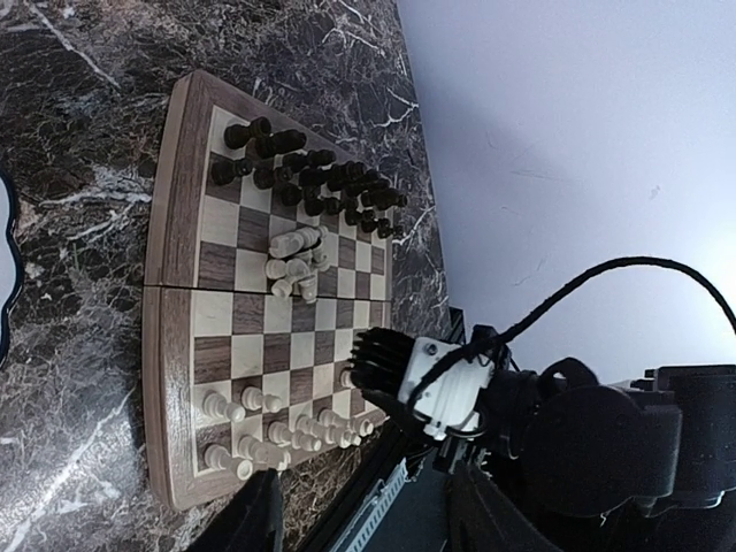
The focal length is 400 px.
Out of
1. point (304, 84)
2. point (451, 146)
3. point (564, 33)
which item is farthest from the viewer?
point (451, 146)

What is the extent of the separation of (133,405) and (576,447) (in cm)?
24.0

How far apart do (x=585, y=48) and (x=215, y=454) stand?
736mm

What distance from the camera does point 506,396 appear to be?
0.227 m

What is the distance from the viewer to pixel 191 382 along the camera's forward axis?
221mm

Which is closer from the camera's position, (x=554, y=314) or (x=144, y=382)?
(x=144, y=382)

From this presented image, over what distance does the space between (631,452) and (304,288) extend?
0.247m

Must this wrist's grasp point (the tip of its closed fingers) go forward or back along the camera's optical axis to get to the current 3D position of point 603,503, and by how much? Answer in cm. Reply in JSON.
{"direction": "forward", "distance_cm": 3.0}

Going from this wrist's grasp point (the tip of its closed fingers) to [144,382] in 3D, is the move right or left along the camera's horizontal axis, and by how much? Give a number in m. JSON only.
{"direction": "left", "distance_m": 0.133}

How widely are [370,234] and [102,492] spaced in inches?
13.28

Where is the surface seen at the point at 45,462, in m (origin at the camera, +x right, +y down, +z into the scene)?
(-0.172, 0.102, 0.152)

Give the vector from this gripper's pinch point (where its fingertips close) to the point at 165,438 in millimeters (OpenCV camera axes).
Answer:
(-117, 42, 110)

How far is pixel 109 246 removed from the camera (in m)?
0.199

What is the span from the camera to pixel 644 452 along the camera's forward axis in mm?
118

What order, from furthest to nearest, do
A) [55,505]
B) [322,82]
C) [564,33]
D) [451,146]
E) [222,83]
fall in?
[451,146] → [564,33] → [322,82] → [222,83] → [55,505]

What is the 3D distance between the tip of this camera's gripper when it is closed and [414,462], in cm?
55.2

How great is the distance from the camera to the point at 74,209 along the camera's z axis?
7.01 inches

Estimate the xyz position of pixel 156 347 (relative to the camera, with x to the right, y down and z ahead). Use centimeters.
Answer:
(-11.6, 4.0, 20.6)

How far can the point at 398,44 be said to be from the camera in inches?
21.78

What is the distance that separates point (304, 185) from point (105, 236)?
0.167 metres

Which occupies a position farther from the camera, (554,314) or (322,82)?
(554,314)

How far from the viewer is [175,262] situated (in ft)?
0.700

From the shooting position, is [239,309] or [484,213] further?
[484,213]

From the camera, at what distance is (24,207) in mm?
152

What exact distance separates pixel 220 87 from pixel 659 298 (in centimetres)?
75.7

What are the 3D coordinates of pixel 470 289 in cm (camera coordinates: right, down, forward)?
(22.6, 2.3, 76.8)

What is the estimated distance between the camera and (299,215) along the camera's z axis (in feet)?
1.027
